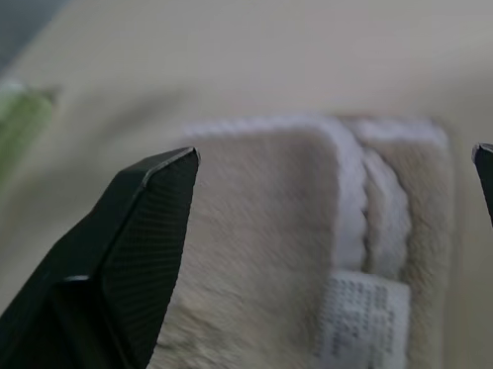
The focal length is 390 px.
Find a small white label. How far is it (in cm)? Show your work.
Location: (361, 319)
Edges: (321, 318), (408, 326)
Apparent size = √((408 - 321)² + (326 - 318)²) = 87 px
Physical size ≈ 3.3 cm
Depth = focal length × physical size / apparent size = 390 × 3.3 / 87 = 14.8 cm
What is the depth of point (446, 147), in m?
0.16
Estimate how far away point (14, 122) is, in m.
0.39
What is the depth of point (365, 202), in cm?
16.5
